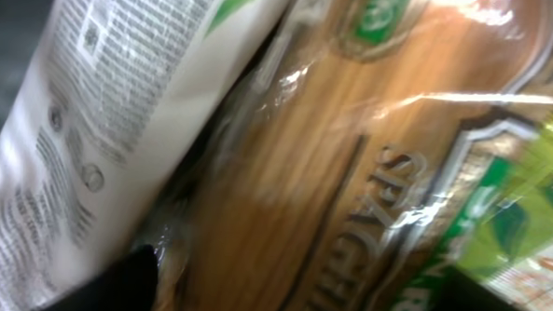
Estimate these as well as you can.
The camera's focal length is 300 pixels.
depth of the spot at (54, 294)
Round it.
approximately 8 centimeters
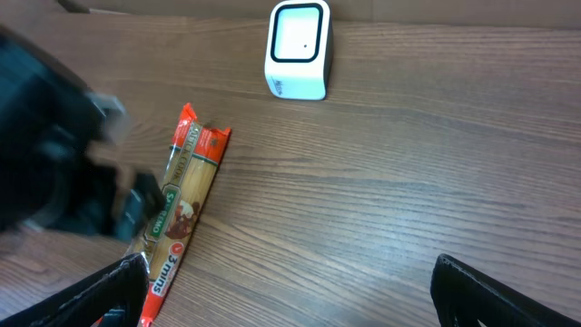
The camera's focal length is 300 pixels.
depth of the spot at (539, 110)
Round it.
approximately 36 centimeters
